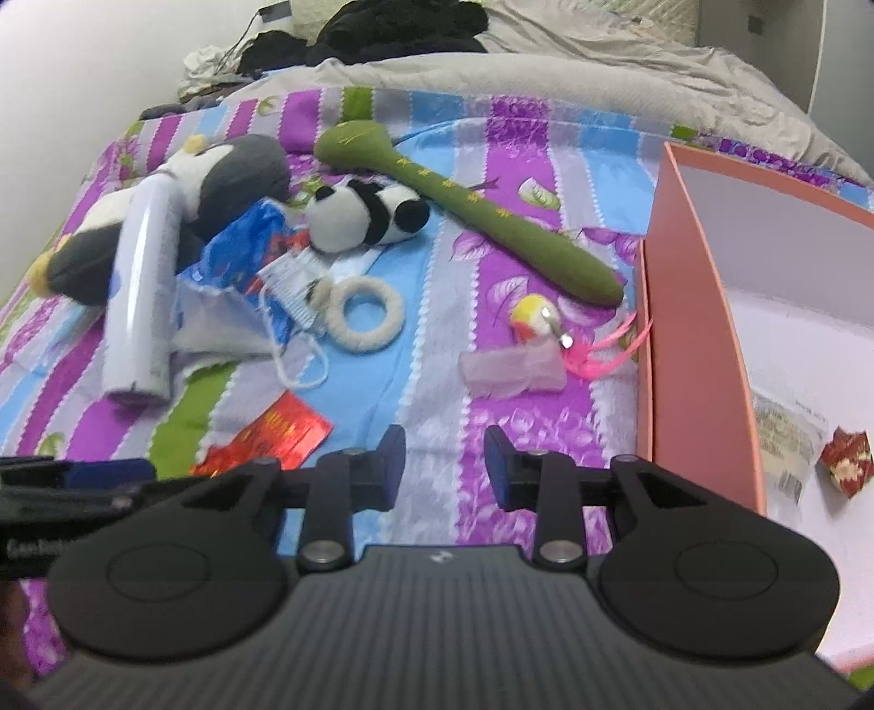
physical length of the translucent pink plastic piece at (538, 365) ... 6.4 cm
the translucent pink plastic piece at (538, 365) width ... 3.0 cm
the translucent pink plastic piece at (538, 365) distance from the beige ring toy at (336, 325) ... 13.5 cm
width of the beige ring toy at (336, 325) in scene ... 5.7 cm
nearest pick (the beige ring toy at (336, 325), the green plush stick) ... the beige ring toy
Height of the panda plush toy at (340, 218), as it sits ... 5.1 cm
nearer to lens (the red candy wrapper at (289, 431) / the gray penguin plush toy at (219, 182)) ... the red candy wrapper
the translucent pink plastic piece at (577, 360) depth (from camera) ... 24.9 cm
